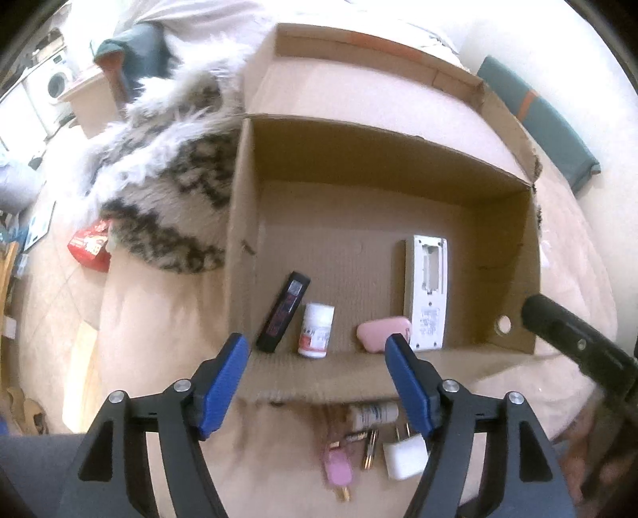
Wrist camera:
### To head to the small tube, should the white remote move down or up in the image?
down

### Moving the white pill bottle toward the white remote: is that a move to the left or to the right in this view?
right

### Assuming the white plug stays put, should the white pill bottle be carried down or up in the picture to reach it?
down

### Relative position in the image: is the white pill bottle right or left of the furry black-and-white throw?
right

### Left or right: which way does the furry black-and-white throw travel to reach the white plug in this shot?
right

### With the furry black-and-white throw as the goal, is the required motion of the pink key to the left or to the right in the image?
left

